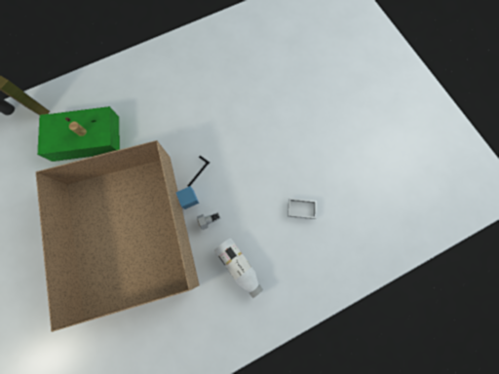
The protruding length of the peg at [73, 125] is 3.4 centimetres.
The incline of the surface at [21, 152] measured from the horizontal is 0 degrees.
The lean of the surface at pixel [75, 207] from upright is 89 degrees.
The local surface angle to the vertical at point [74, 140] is 89 degrees.
